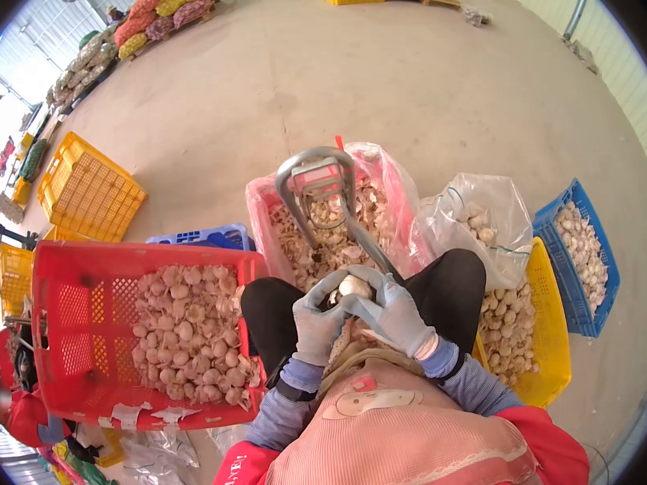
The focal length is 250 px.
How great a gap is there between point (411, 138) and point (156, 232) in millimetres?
1275

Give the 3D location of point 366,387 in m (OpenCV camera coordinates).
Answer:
(0.064, 0.207, 0.309)

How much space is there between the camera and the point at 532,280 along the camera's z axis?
2.065 ft

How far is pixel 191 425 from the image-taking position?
0.363m

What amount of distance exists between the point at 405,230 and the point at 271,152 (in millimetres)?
738

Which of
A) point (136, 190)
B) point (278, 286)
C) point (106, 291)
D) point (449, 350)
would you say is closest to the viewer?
point (449, 350)

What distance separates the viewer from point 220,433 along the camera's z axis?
71.4 centimetres

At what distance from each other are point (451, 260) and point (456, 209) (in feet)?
0.409

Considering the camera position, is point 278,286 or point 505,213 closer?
point 278,286

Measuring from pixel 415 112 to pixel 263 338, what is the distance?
45.84 inches

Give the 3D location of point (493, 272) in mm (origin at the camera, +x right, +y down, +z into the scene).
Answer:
(374, 61, 451)

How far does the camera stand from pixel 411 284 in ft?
1.687

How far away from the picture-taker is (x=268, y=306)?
461mm

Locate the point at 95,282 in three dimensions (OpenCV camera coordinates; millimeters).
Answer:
(-728, 120, 535)

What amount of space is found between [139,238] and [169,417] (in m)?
0.931

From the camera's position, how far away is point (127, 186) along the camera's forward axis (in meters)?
0.884

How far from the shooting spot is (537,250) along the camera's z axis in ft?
1.890

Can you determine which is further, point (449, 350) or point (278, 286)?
point (278, 286)

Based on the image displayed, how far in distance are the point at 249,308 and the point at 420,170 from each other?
890 millimetres

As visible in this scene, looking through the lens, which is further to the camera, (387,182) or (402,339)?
(387,182)

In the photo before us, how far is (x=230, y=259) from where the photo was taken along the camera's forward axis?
0.582 meters

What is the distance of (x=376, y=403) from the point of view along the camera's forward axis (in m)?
0.243

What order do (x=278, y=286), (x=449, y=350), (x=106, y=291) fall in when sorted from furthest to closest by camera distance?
(x=106, y=291), (x=278, y=286), (x=449, y=350)
